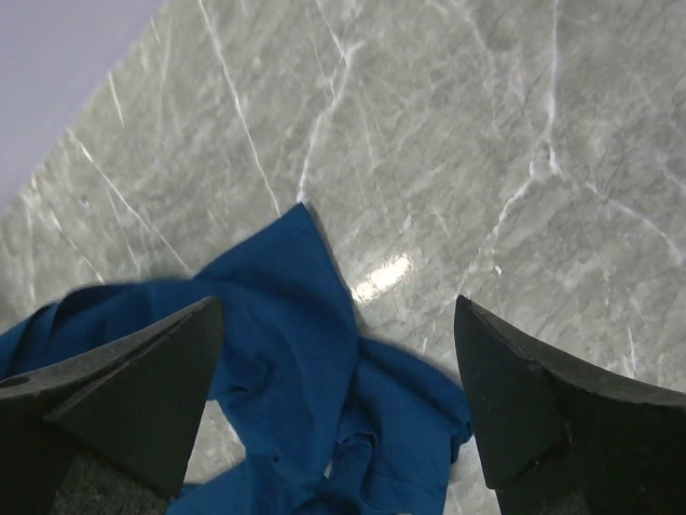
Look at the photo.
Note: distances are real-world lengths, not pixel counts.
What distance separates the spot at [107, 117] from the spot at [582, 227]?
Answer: 50.6 cm
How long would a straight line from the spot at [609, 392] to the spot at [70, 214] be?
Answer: 60.0 cm
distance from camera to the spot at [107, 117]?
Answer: 49.0 cm
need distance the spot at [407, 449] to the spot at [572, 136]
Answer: 27.4 cm
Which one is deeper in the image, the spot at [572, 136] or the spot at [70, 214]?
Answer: The spot at [70, 214]
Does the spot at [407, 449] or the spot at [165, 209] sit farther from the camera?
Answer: The spot at [165, 209]
